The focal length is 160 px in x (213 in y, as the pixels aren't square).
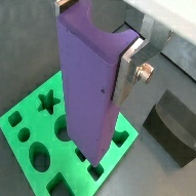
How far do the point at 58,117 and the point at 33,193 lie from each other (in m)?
0.13

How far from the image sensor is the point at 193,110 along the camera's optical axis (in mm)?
497

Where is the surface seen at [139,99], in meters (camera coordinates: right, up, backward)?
(0.120, -0.002, -0.489)

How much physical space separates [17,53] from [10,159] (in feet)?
0.65

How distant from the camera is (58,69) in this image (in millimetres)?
485

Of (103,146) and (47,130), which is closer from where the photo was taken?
(103,146)

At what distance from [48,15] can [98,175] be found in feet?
1.13

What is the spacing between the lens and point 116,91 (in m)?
0.14

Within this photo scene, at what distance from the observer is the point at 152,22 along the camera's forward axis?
97mm

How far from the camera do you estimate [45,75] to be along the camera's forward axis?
1.506 ft

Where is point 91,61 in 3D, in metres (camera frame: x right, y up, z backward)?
(-0.005, 0.021, -0.124)

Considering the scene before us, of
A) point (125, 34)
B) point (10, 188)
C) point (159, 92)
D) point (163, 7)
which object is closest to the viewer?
point (163, 7)

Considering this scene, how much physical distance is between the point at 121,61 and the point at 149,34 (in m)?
0.02

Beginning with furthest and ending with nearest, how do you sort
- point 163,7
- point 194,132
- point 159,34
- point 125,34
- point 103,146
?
point 194,132 > point 103,146 > point 125,34 > point 159,34 > point 163,7

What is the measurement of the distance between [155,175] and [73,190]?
0.669 ft

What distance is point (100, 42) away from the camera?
0.12 meters

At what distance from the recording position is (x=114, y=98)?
5.50 inches

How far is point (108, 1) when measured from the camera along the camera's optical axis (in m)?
0.55

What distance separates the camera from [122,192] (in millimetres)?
363

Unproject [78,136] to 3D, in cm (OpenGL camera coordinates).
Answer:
(-2.6, -3.9, -21.4)

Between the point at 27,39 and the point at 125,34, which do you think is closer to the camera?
the point at 125,34

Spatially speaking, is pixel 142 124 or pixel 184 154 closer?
pixel 184 154
